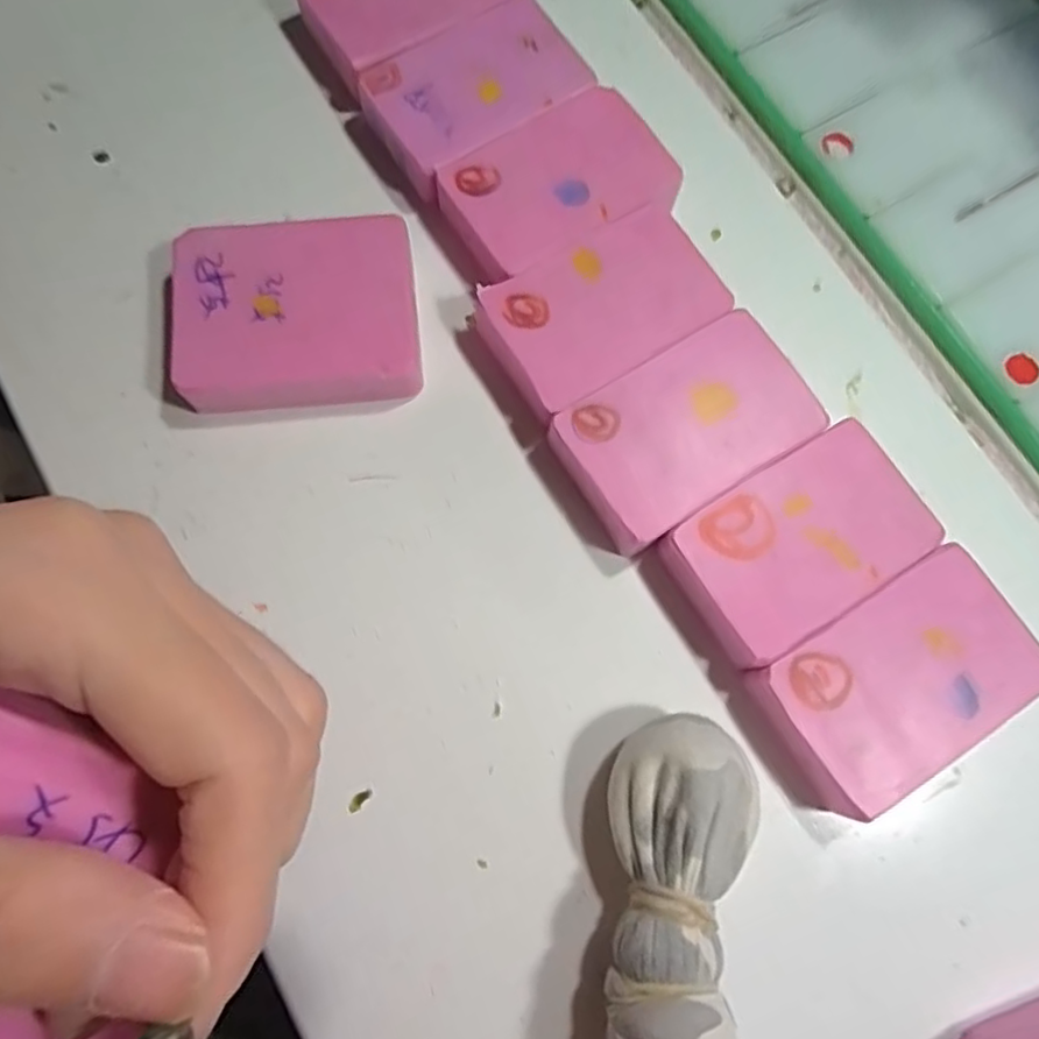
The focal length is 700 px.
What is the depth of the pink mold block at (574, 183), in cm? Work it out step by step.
Opposite edges: (452, 227), (652, 131)
Physical span ~ 7.2 cm
Span in the image = sqrt((652 - 452)**2 + (227 - 131)**2) = 222 px
Distance from the camera = focal length * physical span / span in the image = 700 * 7.2 / 222 = 22.7 cm
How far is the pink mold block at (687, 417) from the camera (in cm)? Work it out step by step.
Opposite edges: (582, 493), (787, 359)
Physical span ~ 7.3 cm
Span in the image = sqrt((787 - 582)**2 + (493 - 359)**2) = 245 px
Distance from the camera = focal length * physical span / span in the image = 700 * 7.3 / 245 = 20.9 cm
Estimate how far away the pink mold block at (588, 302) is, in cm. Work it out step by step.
Opposite edges: (500, 364), (694, 246)
Physical span ~ 7.0 cm
Span in the image = sqrt((694 - 500)**2 + (364 - 246)**2) = 227 px
Distance from the camera = focal length * physical span / span in the image = 700 * 7.0 / 227 = 21.6 cm
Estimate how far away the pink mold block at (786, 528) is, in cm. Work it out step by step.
Opposite edges: (697, 611), (900, 472)
Physical span ~ 7.1 cm
Span in the image = sqrt((900 - 697)**2 + (611 - 472)**2) = 246 px
Distance from the camera = focal length * physical span / span in the image = 700 * 7.1 / 246 = 20.2 cm
